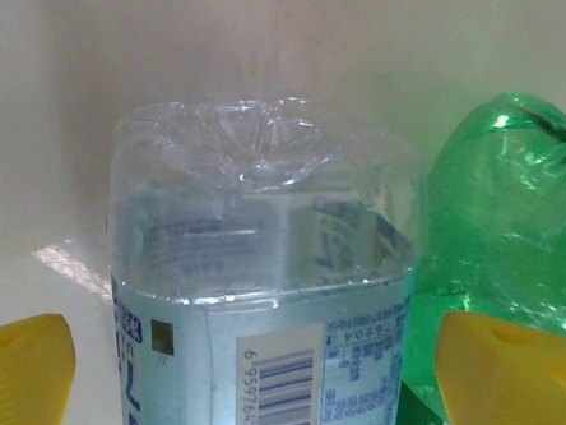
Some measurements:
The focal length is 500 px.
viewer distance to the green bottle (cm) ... 13.6
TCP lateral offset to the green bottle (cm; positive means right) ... 7.9
